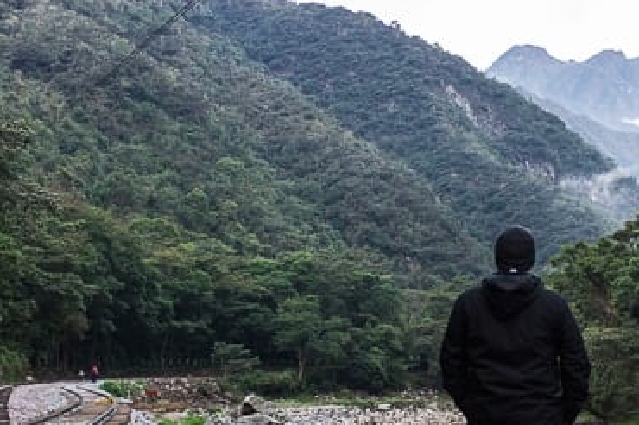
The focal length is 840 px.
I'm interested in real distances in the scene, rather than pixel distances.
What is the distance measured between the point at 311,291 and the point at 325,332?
7.47 meters

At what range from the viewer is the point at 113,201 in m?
80.0

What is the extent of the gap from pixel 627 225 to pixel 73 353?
32910 mm

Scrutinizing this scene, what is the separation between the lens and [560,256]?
40323 millimetres

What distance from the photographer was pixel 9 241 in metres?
34.3

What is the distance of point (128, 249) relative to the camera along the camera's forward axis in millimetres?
53045

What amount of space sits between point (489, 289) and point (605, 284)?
29.5 meters

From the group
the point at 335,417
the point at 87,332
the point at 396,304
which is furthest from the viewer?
the point at 396,304

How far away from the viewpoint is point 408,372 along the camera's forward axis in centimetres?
5922

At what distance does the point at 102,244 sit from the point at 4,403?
1345 inches

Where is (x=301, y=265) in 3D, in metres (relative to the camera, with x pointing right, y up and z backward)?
(-1.35, -3.99, -62.90)

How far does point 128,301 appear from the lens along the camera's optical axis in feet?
173

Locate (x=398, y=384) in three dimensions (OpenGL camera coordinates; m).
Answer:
(5.31, -11.63, -56.10)

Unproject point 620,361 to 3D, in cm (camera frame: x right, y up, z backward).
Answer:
(936, -465, -2566)

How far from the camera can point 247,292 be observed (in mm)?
59011

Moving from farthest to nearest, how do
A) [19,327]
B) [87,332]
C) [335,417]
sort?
[87,332] → [19,327] → [335,417]

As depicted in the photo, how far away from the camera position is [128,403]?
2355cm

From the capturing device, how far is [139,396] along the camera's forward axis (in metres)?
32.3

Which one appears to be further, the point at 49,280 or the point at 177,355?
the point at 177,355

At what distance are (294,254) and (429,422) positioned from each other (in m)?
34.0

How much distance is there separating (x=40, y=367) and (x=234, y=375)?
36.3ft

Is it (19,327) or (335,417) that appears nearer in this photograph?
(335,417)

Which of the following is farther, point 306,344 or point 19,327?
point 306,344
